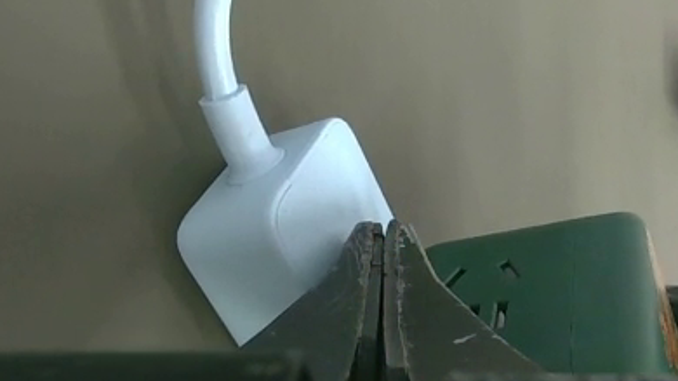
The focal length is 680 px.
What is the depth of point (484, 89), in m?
0.259
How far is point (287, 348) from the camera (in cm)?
8.1
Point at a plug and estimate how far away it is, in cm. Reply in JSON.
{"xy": [273, 220], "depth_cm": 13.3}
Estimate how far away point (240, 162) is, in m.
0.141
